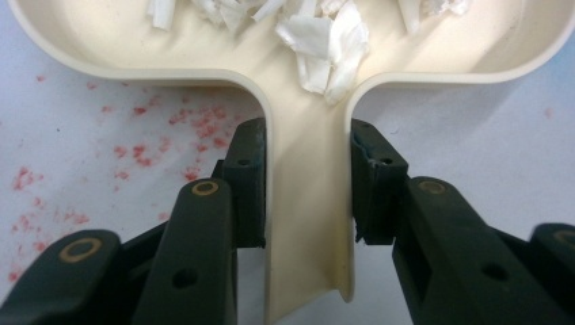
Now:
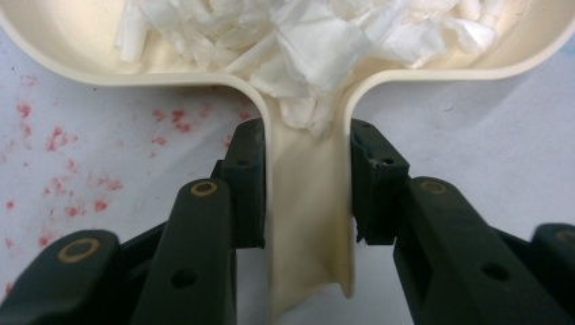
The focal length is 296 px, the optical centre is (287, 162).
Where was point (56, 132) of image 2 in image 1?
[22, 171]
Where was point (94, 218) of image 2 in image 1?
hidden
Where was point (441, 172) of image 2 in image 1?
hidden
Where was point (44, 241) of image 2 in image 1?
[13, 276]
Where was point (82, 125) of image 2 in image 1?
[47, 164]
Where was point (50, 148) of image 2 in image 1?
[17, 187]
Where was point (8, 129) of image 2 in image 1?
out of view
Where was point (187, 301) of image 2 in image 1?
on the gripper
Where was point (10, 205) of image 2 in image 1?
out of view
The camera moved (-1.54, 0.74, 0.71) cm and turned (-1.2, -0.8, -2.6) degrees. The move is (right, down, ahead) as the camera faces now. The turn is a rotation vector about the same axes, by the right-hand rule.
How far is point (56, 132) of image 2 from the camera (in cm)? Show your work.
Match in image 1: (22, 171)
Lens distortion: small
Corrected for the turn = (22, 171) rotated by (1.2, 0.8, 2.6) degrees = (29, 153)
Disparity in x = 29 - 56 = -27 px
Pixels from centre = 29 - 287 = -258 px
Depth = (focal length × move right - pixels from centre × move ahead) / disparity = (296 × (-1.54) - (-258) × 0.71) / (-27) = (-455.84 - (-183.18)) / (-27) = -272.66 / (-27) = 10.1 cm
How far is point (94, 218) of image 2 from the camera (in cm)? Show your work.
Match in image 1: hidden, so can't triangulate
Depth by eye ≈ 10.6 cm
